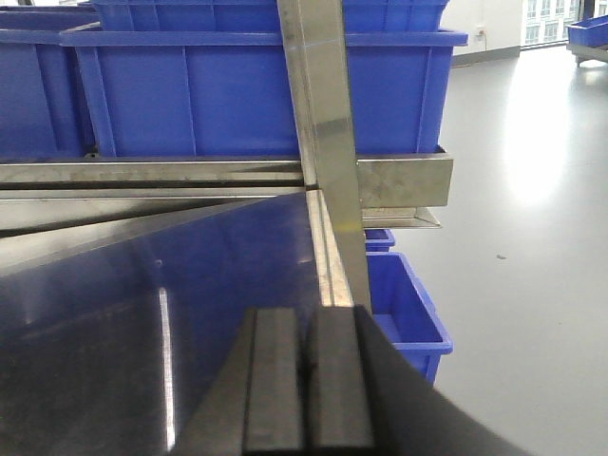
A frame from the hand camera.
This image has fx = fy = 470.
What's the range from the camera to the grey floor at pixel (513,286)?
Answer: 136.8 cm.
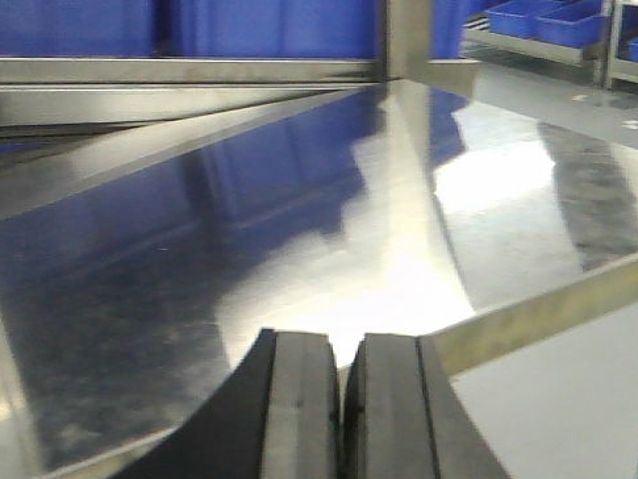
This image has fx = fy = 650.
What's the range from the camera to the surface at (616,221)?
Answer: 43.2 cm.
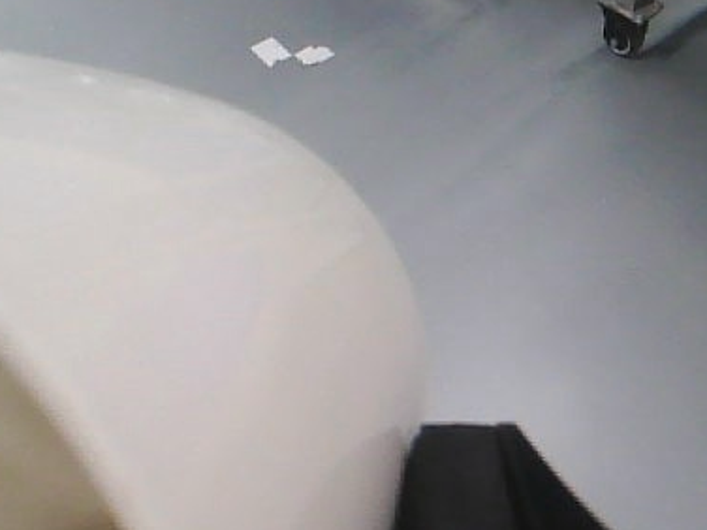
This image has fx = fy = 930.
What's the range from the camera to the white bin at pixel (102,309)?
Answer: 10.0 cm.
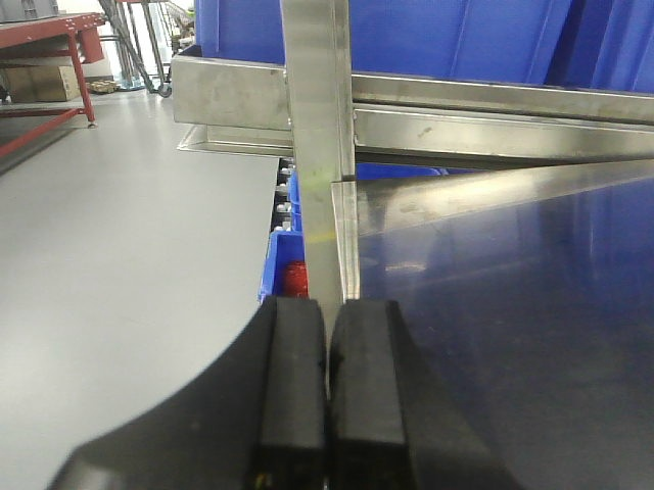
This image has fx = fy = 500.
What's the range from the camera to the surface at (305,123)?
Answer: 51.1 cm.
